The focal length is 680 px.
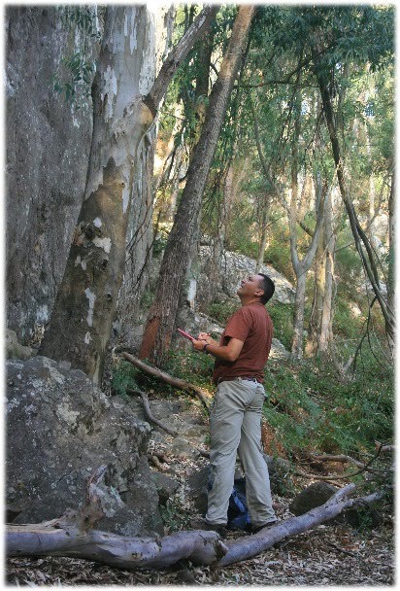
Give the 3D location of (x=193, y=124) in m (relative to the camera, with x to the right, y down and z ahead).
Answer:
(-0.10, -2.80, 11.20)

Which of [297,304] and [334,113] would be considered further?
[297,304]

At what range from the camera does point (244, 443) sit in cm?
605

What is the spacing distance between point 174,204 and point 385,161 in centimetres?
745

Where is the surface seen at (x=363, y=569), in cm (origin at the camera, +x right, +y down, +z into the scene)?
(131, 220, 547)

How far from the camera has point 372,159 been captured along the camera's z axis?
2272cm

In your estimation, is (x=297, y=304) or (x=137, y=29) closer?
(x=137, y=29)

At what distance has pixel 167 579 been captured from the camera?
438 cm

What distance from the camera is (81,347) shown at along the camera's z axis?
5.75 m

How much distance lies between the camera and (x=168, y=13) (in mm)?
11680

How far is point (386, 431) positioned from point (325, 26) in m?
7.00

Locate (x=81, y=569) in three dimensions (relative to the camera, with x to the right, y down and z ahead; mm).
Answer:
(-725, 1665, 4148)

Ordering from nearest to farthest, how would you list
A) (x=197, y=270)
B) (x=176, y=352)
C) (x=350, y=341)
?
(x=176, y=352) < (x=197, y=270) < (x=350, y=341)

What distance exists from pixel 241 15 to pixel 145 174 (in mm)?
3260

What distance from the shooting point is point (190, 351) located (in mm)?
11000

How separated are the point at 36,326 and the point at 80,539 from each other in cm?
502

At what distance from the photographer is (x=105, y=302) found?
581cm

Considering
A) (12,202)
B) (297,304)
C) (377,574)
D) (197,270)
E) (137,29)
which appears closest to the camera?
(377,574)

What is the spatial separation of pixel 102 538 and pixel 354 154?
1878 cm

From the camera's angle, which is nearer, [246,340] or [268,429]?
[246,340]

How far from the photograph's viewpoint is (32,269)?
864 centimetres

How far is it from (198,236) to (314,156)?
291 cm

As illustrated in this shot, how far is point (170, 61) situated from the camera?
21.1 ft
